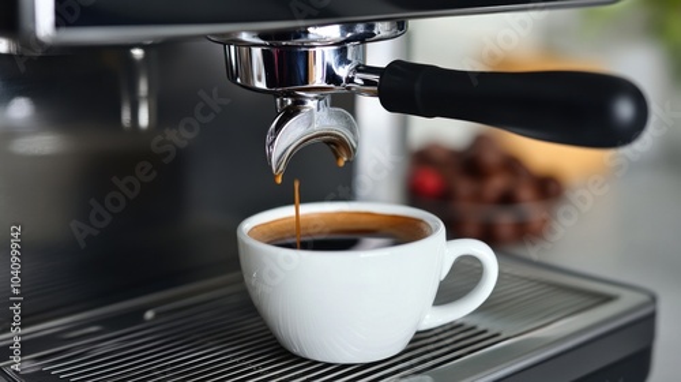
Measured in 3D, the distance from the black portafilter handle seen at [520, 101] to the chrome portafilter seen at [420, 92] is 47 mm.
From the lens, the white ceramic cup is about 652 mm away.
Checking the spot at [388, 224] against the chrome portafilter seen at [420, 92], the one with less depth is the chrome portafilter seen at [420, 92].
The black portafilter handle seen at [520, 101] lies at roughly 577 mm from the camera.
